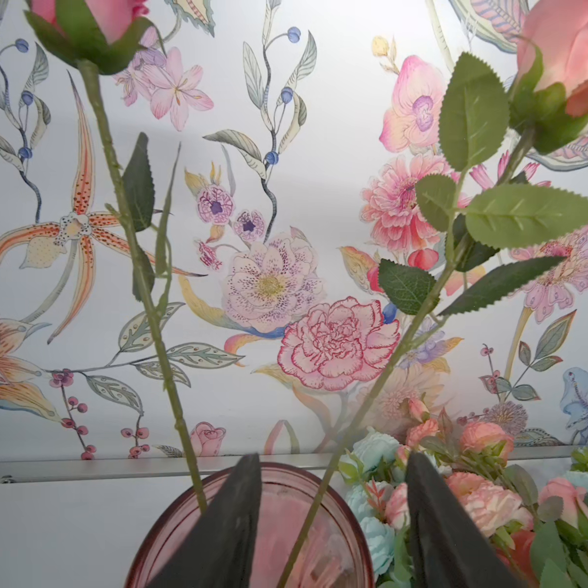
[request] From fingertips to the pink vase, what's the distance, in inches? Format: JSON
[reply] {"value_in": 3.4}
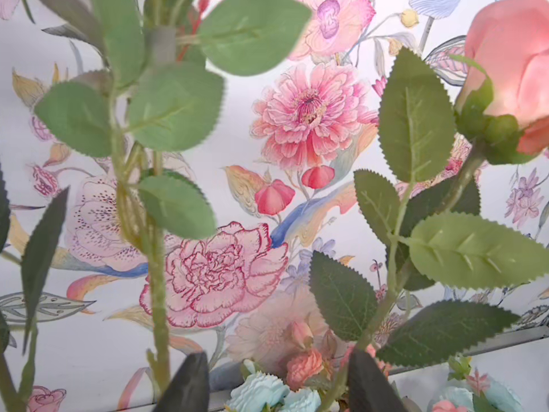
[request] From fingertips to the pink bloom seen at column 344, row 12, what's the distance, in inches? Format: JSON
[reply] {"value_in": 12.4}
